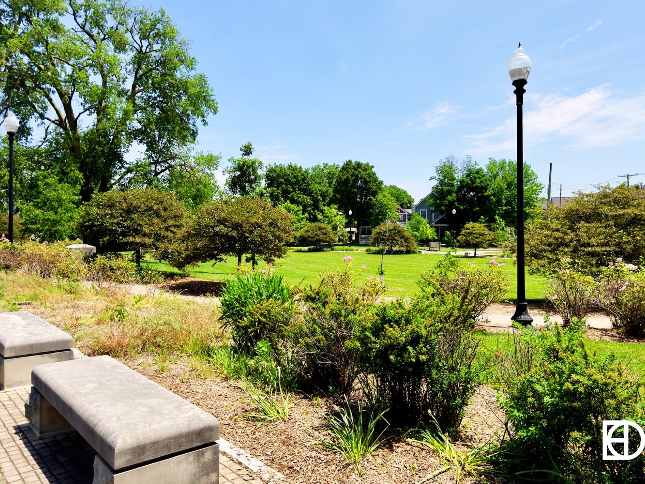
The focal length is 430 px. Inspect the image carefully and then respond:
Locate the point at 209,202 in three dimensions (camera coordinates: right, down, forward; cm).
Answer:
(-666, -234, 2533)

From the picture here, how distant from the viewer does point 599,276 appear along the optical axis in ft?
35.9

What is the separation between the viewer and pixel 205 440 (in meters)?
2.99

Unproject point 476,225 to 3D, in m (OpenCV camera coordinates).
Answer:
(13.71, -1.46, 39.39)

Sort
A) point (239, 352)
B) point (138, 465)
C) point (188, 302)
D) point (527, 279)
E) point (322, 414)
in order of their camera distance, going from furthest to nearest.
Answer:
point (527, 279)
point (188, 302)
point (239, 352)
point (322, 414)
point (138, 465)

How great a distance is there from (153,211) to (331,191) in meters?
48.8

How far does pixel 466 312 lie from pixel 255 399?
2.63 m

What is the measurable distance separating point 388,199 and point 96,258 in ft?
167

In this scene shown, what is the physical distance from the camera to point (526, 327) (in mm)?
3807

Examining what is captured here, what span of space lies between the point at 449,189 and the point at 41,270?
2040 inches

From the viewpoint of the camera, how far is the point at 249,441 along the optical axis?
3.77 meters

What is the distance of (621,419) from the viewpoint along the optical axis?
9.22 feet

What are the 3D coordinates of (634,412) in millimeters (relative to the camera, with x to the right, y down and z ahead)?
(1951, 1070, 2800)

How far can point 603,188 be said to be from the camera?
13.0 metres

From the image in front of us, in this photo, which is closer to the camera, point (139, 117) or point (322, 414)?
point (322, 414)

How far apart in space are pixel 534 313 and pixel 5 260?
15449 mm

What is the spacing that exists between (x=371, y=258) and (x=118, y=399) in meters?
32.1

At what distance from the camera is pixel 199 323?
277 inches

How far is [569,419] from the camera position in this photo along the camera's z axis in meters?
2.86

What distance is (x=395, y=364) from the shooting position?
3.68 m

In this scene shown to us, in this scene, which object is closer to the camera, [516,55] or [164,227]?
[516,55]

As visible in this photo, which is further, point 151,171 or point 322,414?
point 151,171

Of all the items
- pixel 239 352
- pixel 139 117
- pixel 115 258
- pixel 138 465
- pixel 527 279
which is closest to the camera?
pixel 138 465
